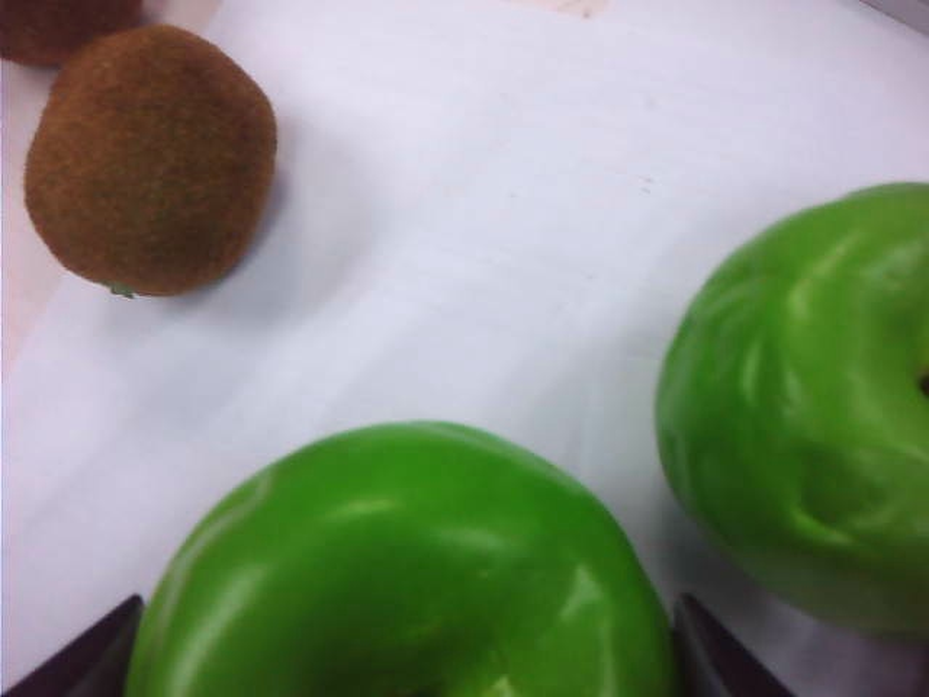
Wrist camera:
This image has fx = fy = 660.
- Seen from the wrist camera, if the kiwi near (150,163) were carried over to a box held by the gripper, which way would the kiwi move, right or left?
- Right.
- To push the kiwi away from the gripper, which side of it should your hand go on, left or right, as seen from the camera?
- Right.
